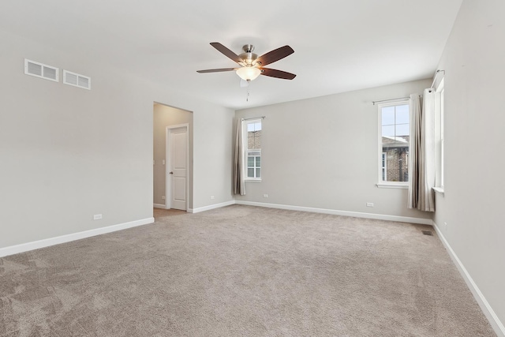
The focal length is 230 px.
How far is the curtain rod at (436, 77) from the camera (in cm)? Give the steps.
Edges: (441, 69), (434, 90)
Actual size ≈ 35.0 cm
Size in pixels = √((441 - 434)² + (90 - 69)²) = 22 px
Distance = focal length · actual size / size in pixels = 230 · 35.0 / 22 = 365.9 cm
